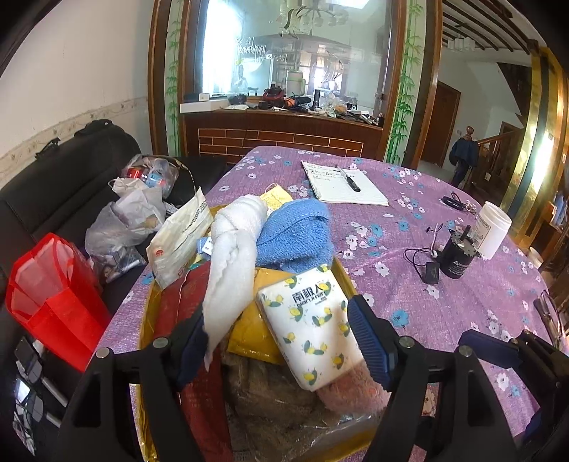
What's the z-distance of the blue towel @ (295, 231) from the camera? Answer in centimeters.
about 17.2 centimeters

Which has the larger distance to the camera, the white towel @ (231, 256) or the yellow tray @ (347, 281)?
the yellow tray

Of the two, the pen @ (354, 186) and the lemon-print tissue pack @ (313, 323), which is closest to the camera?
the lemon-print tissue pack

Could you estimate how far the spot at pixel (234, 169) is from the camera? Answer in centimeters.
about 50.9 centimeters

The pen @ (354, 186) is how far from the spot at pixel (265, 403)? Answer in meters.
about 0.472 meters

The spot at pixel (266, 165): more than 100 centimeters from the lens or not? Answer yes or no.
no

